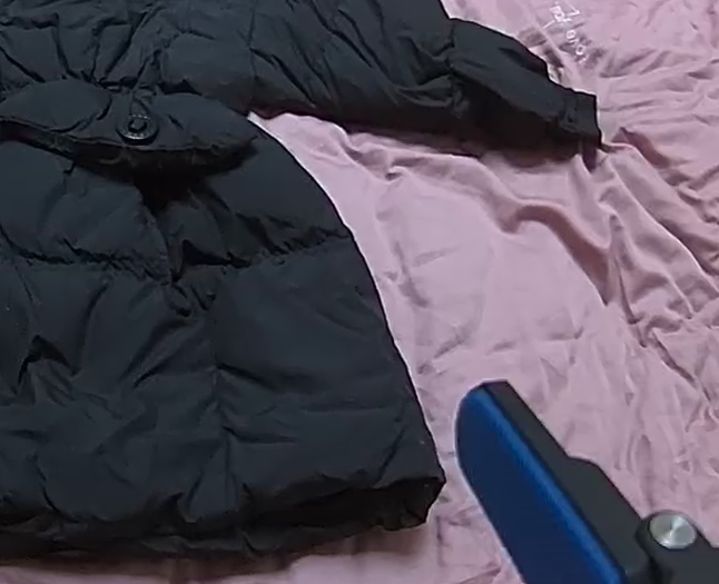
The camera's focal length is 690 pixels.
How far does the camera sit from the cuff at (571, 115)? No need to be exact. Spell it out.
Six hundred sixty-two millimetres.
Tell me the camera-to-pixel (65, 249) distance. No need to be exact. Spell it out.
Four hundred twenty-six millimetres.
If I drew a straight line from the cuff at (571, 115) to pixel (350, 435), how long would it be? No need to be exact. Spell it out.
Four hundred thirty millimetres.
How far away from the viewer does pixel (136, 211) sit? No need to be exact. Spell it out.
Four hundred sixty-two millimetres.
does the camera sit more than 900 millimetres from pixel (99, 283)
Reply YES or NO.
NO.
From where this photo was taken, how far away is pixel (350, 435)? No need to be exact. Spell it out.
Three hundred ninety-eight millimetres.
